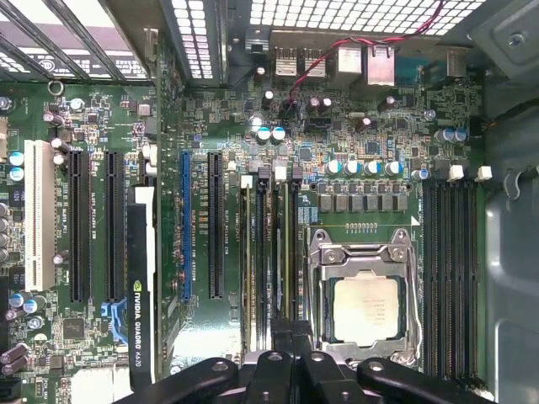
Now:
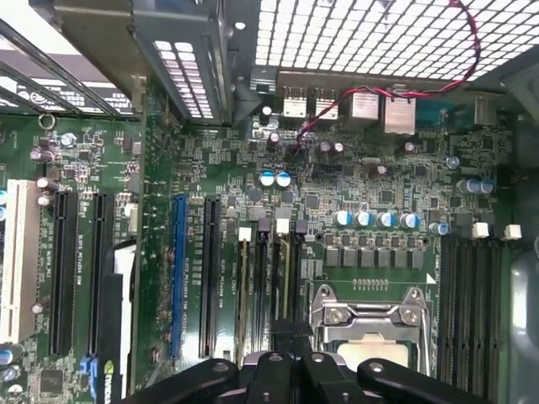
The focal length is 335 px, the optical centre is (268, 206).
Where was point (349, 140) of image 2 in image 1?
[336, 97]
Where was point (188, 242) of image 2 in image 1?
[193, 196]
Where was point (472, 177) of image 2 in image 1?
[447, 127]
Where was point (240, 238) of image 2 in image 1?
[243, 186]
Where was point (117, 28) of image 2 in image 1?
out of view
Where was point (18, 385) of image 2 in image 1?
[42, 333]
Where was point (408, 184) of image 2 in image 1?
[390, 136]
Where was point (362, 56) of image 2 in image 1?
[345, 11]
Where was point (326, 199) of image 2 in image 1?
[318, 152]
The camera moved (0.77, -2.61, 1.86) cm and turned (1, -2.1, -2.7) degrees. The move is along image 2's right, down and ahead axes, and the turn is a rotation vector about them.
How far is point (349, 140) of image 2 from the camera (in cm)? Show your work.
Match in image 1: (336, 97)
Lens distortion: small
With the camera's turn undone = (336, 97) rotated by (-1, 2.1, 2.7) degrees = (353, 106)
Shift in y = 106 - 140 = -34 px
Pixels from centre = 106 - 206 = -100 px
Depth = (focal length * move down - pixels from centre * move ahead) / shift = (335 * (-2.61) - (-100) * 1.86) / (-34) = (-874.35 - (-186)) / (-34) = -688.35 / (-34) = 20.2 cm
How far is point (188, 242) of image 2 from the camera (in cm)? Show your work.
Match in image 1: (193, 196)
Lens distortion: small
With the camera's turn undone = (193, 196) rotated by (-1, 2.1, 2.7) degrees = (206, 199)
Shift in y = 199 - 242 = -43 px
Pixels from centre = 199 - 206 = -7 px
Depth = (focal length * move down - pixels from centre * move ahead) / shift = (335 * (-2.61) - (-7) * 1.86) / (-43) = (-874.35 - (-13.02)) / (-43) = -861.33 / (-43) = 20.0 cm
